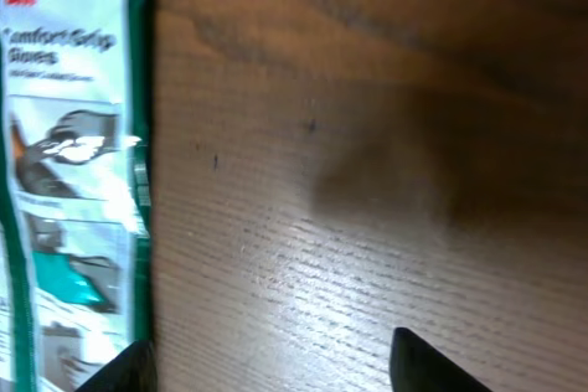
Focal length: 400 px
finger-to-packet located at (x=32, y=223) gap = 150 mm.
